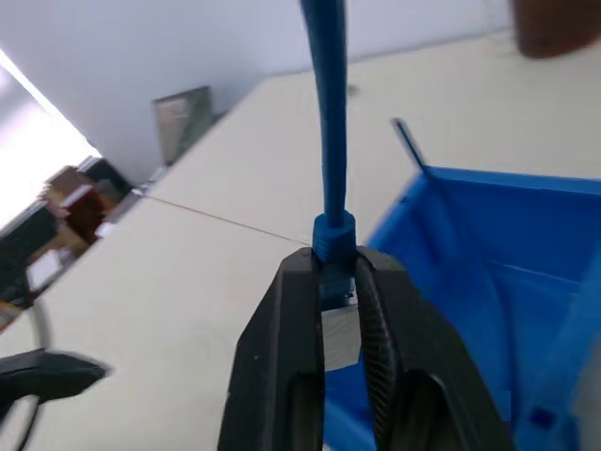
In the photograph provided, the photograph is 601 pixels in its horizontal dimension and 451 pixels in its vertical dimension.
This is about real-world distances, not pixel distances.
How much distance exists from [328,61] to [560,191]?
0.185m

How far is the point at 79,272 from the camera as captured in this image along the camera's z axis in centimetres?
66.2

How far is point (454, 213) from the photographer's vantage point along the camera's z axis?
0.806 feet

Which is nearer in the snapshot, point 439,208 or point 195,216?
point 439,208

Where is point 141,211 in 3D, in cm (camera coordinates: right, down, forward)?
(-29.9, -2.5, 71.6)

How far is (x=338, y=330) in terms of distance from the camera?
100 millimetres

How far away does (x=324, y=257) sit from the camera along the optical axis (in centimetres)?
9.3

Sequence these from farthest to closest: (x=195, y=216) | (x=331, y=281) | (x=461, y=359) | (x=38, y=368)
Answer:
1. (x=195, y=216)
2. (x=38, y=368)
3. (x=331, y=281)
4. (x=461, y=359)

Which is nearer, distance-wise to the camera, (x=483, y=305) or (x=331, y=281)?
(x=331, y=281)

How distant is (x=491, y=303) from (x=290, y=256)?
0.661ft

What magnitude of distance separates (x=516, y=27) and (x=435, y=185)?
343mm

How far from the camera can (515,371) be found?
208mm

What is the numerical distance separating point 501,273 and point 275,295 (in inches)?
8.88

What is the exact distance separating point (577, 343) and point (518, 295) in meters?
0.091

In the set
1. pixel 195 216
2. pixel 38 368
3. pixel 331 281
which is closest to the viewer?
pixel 331 281

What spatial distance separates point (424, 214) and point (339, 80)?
19.3cm

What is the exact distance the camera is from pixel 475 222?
24.2 centimetres

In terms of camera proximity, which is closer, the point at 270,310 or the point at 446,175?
the point at 270,310

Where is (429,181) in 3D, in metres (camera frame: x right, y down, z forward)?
(0.086, -0.028, 0.238)

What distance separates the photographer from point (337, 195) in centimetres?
8.4

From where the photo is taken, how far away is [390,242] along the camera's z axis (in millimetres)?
230

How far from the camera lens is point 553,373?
144 millimetres

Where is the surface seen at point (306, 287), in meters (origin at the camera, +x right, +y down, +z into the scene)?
(0.002, 0.012, 0.074)
